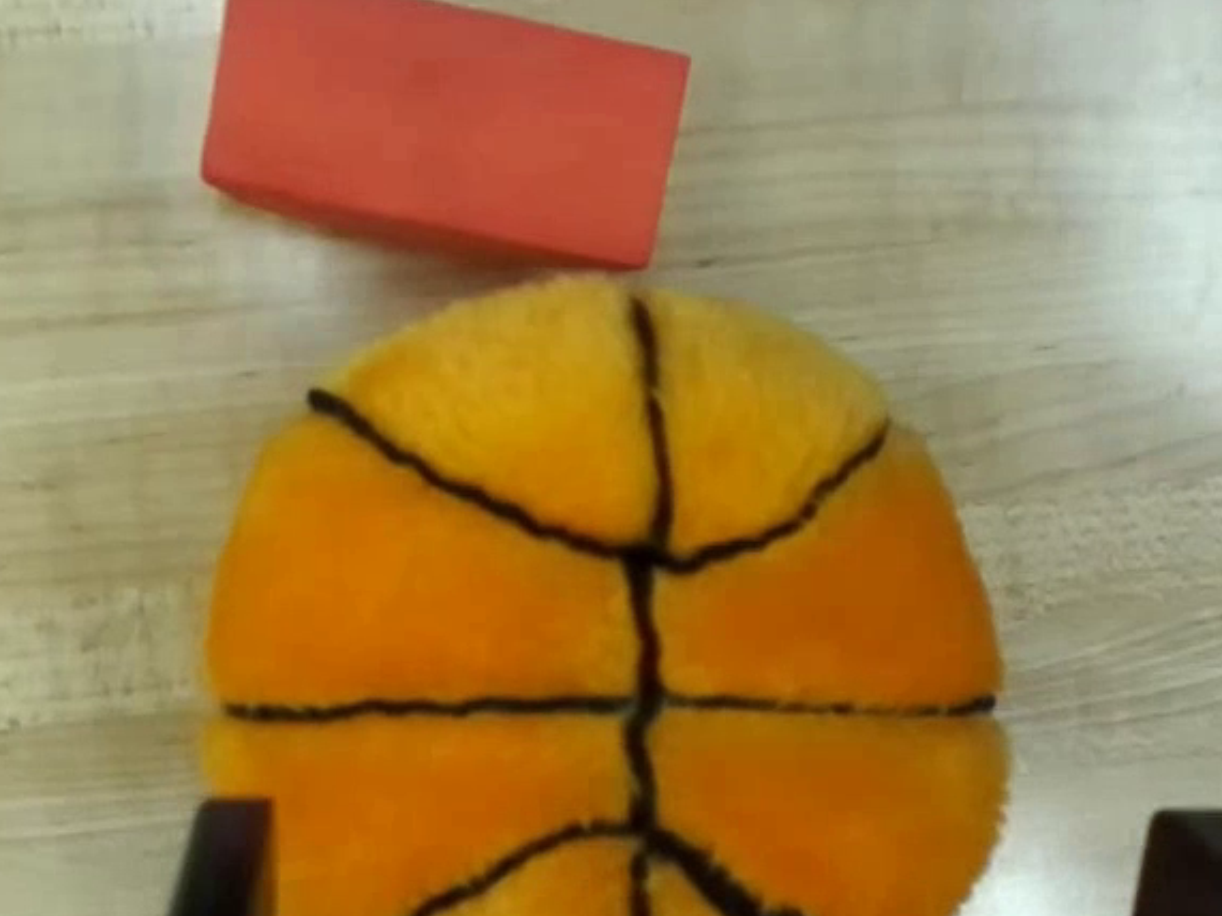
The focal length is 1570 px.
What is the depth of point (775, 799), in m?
0.227
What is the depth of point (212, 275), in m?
0.312
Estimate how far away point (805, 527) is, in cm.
22.5
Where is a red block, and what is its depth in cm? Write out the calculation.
Pixel: (422, 120)
Endpoints: (216, 79), (667, 173)
Apparent size = √((667 − 216)² + (173 − 79)²) = 461 px
True size ≈ 7.9 cm
Depth = focal length × true size / apparent size = 1570 × 7.9 / 461 = 26.9 cm
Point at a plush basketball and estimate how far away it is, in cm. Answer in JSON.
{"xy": [602, 645], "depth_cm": 22.3}
